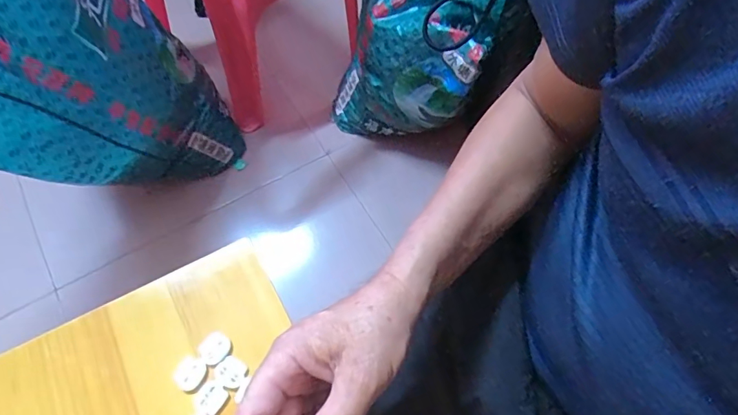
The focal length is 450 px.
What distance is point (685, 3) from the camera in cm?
19.3

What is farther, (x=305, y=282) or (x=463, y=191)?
(x=305, y=282)

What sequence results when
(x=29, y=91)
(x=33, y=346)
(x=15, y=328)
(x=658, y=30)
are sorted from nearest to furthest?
(x=658, y=30) < (x=33, y=346) < (x=29, y=91) < (x=15, y=328)

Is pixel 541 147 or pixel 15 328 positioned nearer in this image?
pixel 541 147

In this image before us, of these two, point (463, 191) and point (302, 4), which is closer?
point (463, 191)

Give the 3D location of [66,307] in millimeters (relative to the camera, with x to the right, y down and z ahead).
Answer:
(-595, 196, 882)

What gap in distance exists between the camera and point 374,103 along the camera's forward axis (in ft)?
3.065

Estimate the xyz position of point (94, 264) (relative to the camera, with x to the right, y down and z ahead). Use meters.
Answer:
(-0.541, 0.112, 0.883)

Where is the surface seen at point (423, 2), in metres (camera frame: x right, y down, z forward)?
(0.097, -0.363, 0.795)

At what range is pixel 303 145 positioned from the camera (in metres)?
1.011

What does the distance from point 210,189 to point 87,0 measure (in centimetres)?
41.9

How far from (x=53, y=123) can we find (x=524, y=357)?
2.197 ft

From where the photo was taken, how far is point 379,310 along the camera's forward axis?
0.916ft

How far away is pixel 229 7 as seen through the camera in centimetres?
88.9

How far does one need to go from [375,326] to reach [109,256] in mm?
818

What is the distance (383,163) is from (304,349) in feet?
2.528

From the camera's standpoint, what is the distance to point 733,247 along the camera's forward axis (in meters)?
0.209

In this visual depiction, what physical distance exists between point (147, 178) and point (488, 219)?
2.367 ft

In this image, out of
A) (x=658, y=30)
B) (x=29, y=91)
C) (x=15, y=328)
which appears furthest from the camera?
(x=15, y=328)

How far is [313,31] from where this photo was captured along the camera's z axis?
1.078m

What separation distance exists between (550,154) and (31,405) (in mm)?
431

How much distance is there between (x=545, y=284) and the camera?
36.6 centimetres

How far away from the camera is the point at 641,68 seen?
0.222 m
